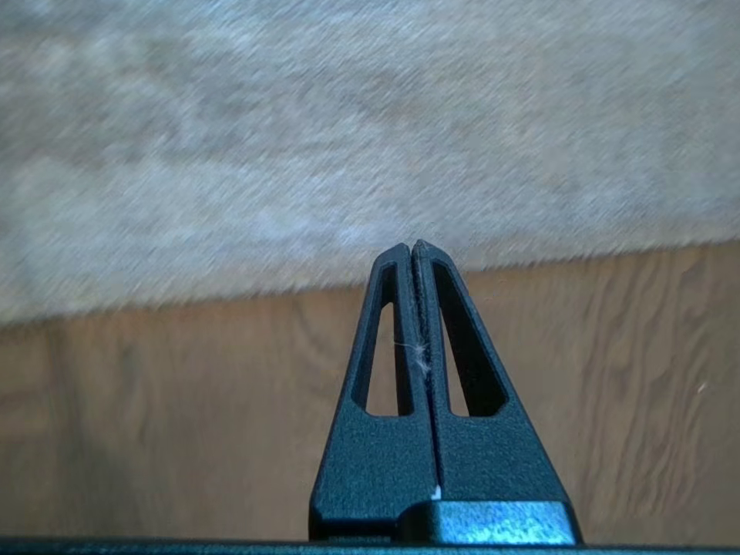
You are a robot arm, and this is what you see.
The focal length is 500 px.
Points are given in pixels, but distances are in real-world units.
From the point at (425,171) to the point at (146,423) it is 30.9 cm.
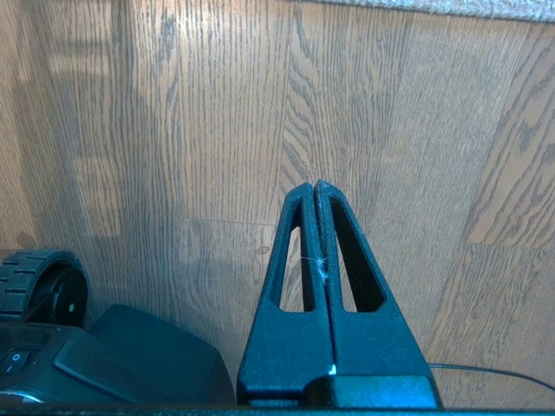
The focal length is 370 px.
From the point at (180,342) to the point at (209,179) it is 23.2 cm.
